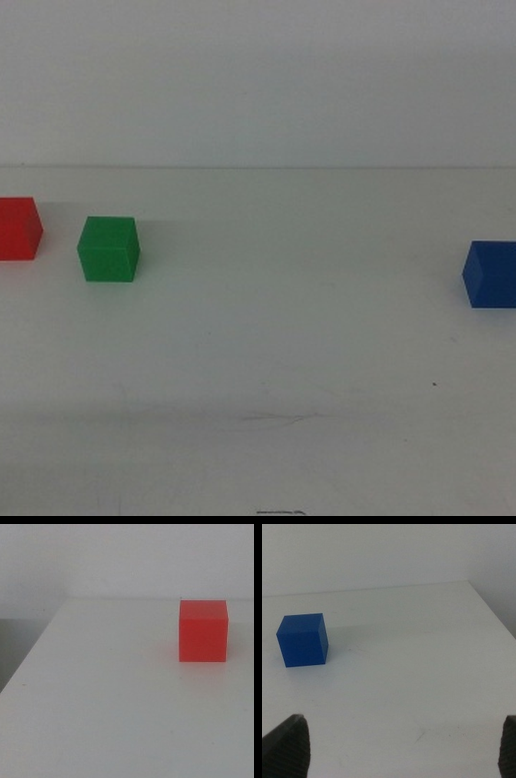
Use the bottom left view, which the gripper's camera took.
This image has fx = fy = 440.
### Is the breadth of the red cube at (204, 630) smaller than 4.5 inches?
yes

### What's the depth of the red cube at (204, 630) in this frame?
Looks like 45.3 centimetres.

